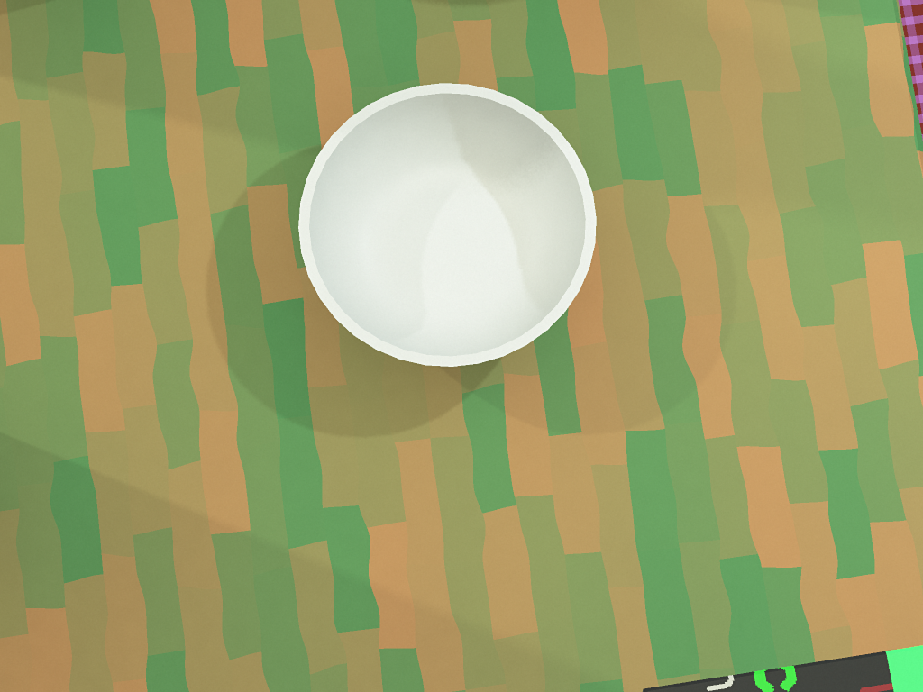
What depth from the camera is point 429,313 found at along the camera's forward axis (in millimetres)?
975

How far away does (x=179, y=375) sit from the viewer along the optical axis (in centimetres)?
97.5

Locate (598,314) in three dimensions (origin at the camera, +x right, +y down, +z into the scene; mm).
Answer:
(39, -9, 979)

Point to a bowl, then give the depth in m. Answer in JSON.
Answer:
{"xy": [447, 224], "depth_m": 0.983}

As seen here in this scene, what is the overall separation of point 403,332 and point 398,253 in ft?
0.085

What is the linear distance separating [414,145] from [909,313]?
15.0 cm

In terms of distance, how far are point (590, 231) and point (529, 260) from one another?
26 millimetres

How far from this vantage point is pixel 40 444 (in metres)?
0.969

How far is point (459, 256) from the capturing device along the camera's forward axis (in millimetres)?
980

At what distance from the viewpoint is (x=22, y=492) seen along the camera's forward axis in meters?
0.965

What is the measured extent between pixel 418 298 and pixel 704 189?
0.293 ft

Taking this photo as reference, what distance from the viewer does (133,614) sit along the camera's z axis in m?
0.956

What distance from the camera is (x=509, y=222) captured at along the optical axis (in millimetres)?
983

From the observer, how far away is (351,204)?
979 millimetres

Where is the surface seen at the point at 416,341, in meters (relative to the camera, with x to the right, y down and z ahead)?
(-0.013, -0.001, 0.964)
